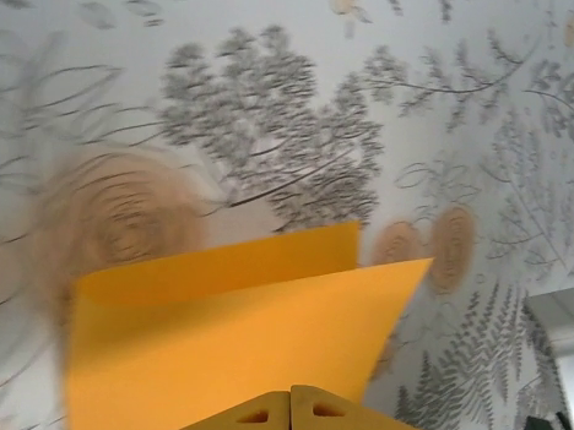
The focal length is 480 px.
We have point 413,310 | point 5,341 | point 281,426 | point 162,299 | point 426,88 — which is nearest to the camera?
point 281,426

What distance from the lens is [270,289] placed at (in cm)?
13.6

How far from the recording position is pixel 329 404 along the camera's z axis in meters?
0.081

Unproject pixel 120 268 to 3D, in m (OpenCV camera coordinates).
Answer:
(-0.037, 0.012, 0.108)

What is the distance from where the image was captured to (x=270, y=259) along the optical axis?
137 mm

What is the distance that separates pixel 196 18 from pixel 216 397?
98mm

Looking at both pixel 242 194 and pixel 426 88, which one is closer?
pixel 242 194

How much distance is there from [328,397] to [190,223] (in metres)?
0.055

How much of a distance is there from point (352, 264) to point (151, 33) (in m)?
0.096

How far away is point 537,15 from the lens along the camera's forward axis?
225 millimetres

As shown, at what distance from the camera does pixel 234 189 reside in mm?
126

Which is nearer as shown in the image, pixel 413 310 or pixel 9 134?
pixel 9 134

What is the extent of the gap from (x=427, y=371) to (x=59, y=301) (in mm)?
166

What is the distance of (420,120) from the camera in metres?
0.176

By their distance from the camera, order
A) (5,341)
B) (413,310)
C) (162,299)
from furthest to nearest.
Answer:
(413,310)
(162,299)
(5,341)

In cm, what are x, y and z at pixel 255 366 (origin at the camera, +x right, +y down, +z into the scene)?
(-0.9, 4.4, 14.0)

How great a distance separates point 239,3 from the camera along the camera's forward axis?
117mm

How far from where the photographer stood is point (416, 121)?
17.4cm

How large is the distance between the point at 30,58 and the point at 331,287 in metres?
0.098

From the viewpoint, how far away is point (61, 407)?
10.3 cm

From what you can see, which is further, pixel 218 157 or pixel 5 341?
pixel 218 157

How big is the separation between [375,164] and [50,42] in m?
0.105

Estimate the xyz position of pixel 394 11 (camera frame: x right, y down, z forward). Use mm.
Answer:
(34, -65, 156)
